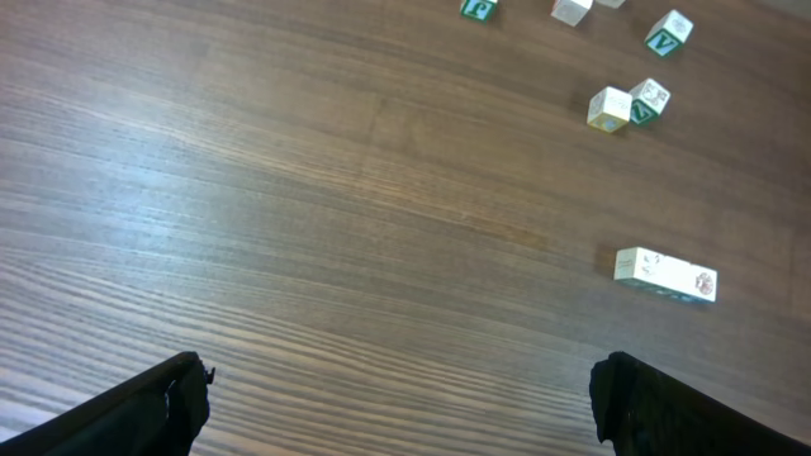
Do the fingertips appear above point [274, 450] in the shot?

yes

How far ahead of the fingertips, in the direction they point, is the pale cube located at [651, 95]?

approximately 368 mm

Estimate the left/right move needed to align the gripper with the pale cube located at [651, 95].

251 mm right

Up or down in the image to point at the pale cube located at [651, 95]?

up

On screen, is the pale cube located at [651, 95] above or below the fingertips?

above

